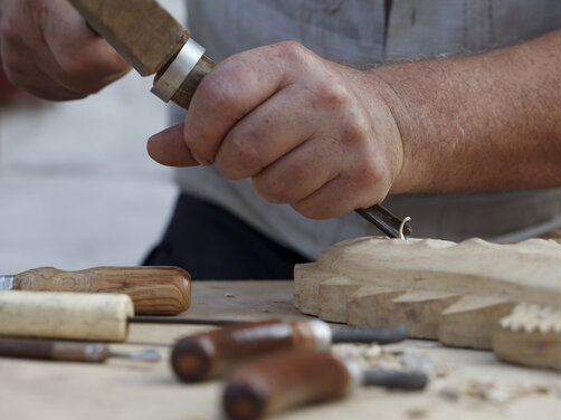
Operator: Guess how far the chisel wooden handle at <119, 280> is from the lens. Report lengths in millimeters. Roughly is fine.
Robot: About 711 millimeters from the camera.
